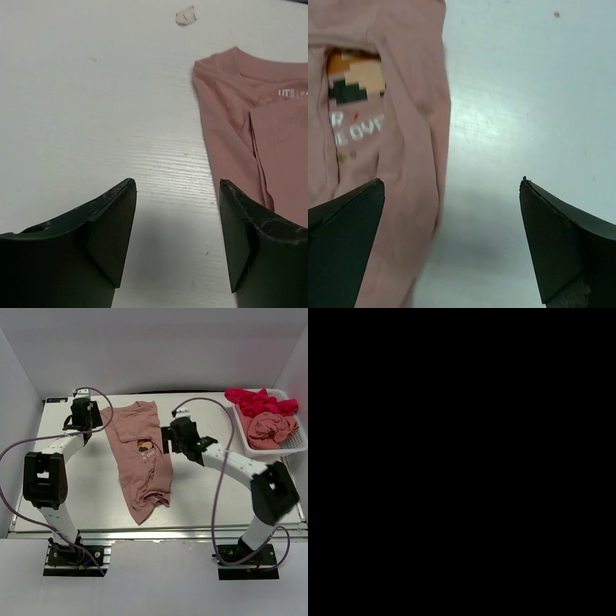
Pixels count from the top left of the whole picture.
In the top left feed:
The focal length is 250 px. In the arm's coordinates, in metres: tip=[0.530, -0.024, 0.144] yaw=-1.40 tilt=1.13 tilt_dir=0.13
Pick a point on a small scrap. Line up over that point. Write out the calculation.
Small scrap: pixel (185, 15)
Where the gripper would land: (171, 200)
Error right in the picture ≈ 0.013 m
Error up in the picture ≈ 0.225 m
Picture right, in the arm's axes = (cos(yaw), sin(yaw)) = (cos(-1.40), sin(-1.40)) = (0.170, -0.985)
Picture up, in the arm's axes = (-sin(yaw), cos(yaw)) = (0.985, 0.170)
Move = error right × picture right + error up × picture up = 0.013 × (0.170, -0.985) + 0.225 × (0.985, 0.170) = (0.224, 0.025) m
New position = tip + move = (0.530, -0.024) + (0.224, 0.025) = (0.754, 0.001) m
Distance to move = √(0.224² + 0.025²) = 0.225 m
Lined up already (within 0.02 m)? 0.225 ≥ 0.02, so no
